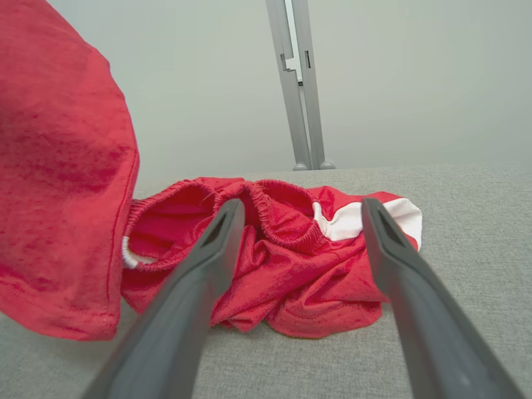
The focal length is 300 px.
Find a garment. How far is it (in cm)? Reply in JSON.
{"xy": [291, 292], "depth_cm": 20.4}
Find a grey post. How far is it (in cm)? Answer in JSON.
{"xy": [300, 89], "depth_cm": 67.1}
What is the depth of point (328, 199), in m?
0.263
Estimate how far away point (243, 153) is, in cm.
77.6
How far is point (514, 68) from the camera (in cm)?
55.2
